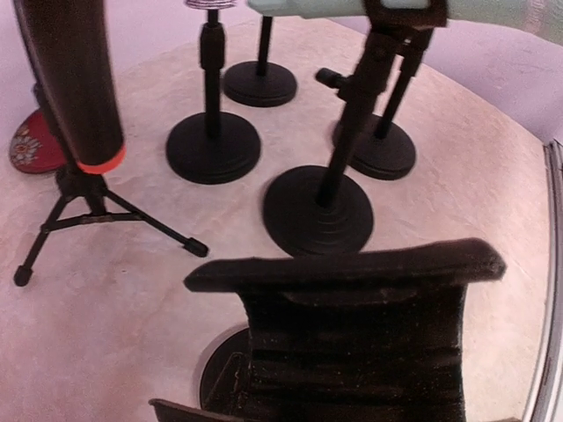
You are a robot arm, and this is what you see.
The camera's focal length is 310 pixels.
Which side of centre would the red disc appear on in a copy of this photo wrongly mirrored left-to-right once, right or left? right
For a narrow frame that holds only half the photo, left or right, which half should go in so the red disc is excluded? right
